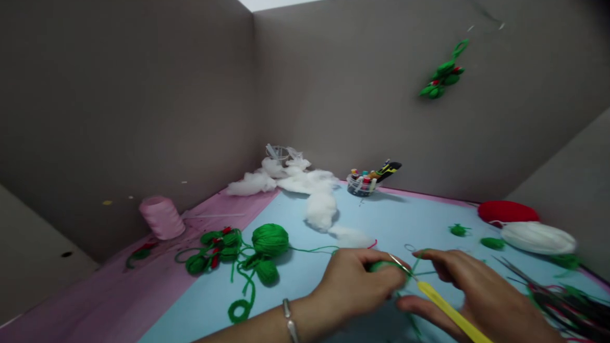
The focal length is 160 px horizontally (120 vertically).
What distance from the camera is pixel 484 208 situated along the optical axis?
1.577ft

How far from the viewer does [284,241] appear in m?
0.276

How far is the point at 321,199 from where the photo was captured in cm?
39.7

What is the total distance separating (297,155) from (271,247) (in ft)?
1.303

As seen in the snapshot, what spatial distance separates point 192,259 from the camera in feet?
0.797

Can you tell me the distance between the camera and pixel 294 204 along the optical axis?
45.3 cm

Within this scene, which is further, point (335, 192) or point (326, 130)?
point (326, 130)

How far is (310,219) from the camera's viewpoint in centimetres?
36.6

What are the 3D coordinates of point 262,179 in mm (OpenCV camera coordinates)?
(-123, 29, 459)

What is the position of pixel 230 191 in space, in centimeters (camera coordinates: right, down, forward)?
(-20.4, 7.3, 42.8)

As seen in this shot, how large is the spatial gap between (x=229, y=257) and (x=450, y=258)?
297 mm

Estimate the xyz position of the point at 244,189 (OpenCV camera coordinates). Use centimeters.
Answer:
(-16.8, 6.5, 43.6)

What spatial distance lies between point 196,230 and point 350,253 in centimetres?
30.8

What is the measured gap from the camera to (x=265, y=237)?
10.60 inches

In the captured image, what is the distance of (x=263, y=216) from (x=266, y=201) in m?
0.067

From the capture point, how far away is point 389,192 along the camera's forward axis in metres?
0.578

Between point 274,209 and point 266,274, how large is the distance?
201mm

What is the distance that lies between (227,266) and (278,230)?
0.369ft

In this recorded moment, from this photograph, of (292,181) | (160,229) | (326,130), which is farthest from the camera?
(326,130)

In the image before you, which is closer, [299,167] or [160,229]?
[160,229]

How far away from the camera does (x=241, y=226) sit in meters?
0.353

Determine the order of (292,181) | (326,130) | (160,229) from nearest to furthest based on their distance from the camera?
1. (160,229)
2. (292,181)
3. (326,130)
